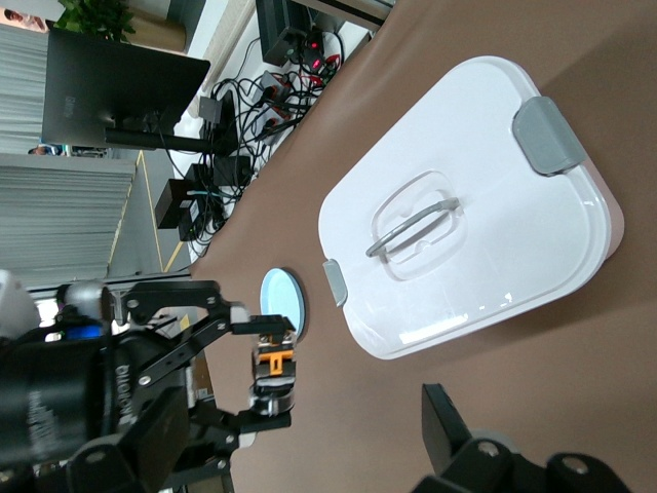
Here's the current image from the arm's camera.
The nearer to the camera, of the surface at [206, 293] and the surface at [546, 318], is the surface at [206, 293].
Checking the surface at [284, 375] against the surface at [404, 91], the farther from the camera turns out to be the surface at [404, 91].
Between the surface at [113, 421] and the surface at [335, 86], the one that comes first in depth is the surface at [113, 421].
